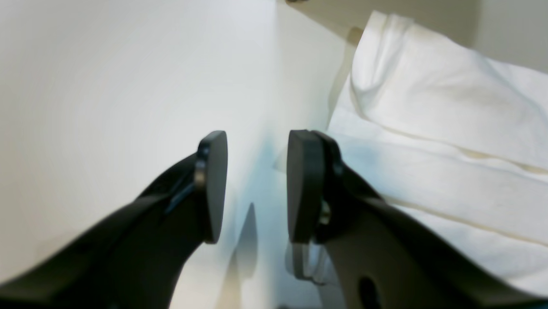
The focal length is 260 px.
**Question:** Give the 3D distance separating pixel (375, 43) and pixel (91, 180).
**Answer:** Approximately 236 mm

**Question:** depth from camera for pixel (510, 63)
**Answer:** Approximately 227 mm

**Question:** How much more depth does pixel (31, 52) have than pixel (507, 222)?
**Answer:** Approximately 48 mm

